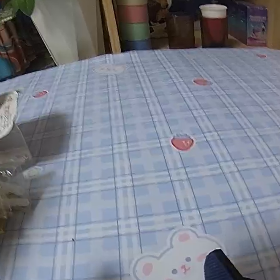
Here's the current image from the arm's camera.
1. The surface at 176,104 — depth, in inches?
13.6 inches
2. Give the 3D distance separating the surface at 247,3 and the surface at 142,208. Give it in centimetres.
67.2 centimetres
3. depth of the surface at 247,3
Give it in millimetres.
613 millimetres
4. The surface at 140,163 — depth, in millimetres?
258 millimetres
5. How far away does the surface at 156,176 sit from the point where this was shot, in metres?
0.242 metres
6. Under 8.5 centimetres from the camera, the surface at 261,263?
No
